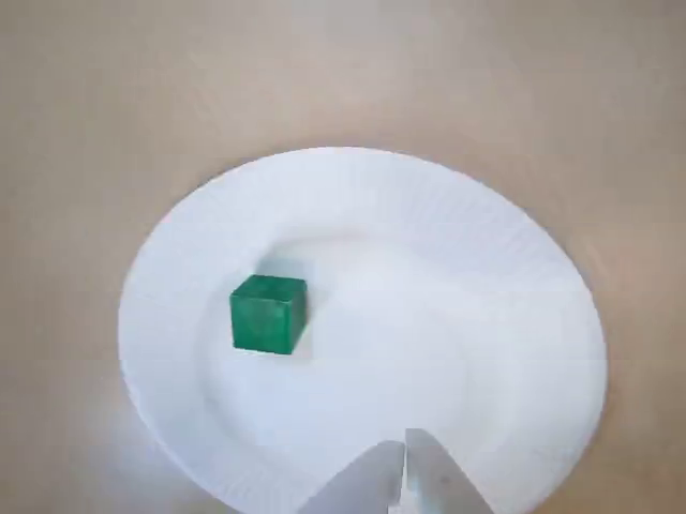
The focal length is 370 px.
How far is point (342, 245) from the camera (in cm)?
13.5
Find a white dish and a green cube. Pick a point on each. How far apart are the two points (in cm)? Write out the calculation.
White dish: pixel (472, 278), depth ≈ 13.3 cm
Green cube: pixel (268, 313), depth ≈ 12.2 cm
Gap across the image ≈ 7.2 cm
Depth gap = 13.3 − 12.2 = 1.1 cm
Straight-line distance = √(gap across the image² + depth gap²) = √(7.2² + 1.1²) = 7.3 cm
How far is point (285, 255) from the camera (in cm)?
13.8
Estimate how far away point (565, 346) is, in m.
0.14
